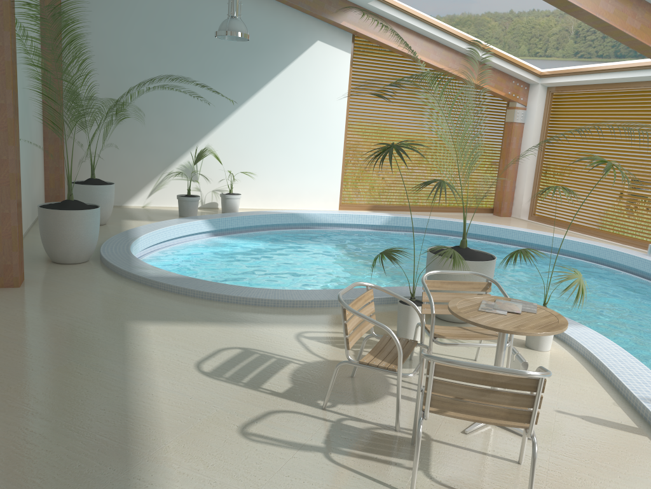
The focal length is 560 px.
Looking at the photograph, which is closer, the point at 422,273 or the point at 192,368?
the point at 192,368

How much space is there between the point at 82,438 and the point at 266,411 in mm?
1042

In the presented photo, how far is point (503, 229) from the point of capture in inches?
439

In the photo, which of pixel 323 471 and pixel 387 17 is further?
pixel 387 17

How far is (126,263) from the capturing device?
6376mm

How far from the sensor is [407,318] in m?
4.78

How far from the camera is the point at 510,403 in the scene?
8.77 ft

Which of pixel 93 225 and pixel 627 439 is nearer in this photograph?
pixel 627 439

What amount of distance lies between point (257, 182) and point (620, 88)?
7.27 meters

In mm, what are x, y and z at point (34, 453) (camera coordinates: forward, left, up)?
(2888, 1490, -1066)

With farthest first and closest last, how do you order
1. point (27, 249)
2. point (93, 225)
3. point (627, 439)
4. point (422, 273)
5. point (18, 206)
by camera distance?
point (422, 273), point (27, 249), point (93, 225), point (18, 206), point (627, 439)

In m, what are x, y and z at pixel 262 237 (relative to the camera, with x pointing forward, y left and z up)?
(10.10, 1.12, 0.12)

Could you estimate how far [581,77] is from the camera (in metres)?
11.4

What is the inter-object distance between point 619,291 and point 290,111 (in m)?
6.83

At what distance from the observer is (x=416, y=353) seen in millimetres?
4584

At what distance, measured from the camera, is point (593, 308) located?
23.6 feet

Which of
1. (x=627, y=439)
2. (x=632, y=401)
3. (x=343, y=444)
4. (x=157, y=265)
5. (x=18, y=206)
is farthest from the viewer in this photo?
(x=157, y=265)

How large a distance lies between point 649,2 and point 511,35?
10672 mm

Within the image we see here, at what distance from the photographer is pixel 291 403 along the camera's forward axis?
11.8ft

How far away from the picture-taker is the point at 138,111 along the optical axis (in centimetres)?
1045

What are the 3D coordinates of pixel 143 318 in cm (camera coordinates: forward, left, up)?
(493, 159, -64)

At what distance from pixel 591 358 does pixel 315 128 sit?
8118mm

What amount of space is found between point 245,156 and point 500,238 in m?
5.37
